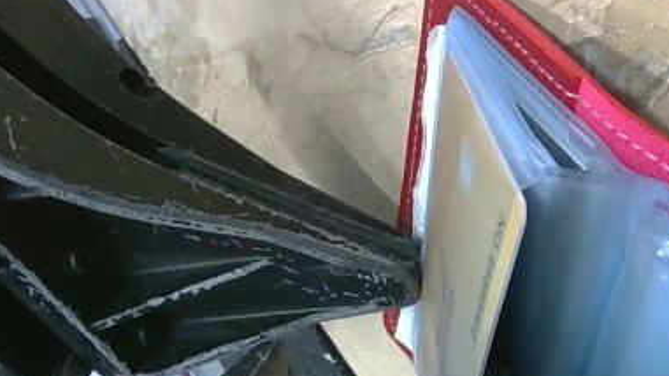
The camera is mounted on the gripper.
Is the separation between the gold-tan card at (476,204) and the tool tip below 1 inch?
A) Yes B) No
B

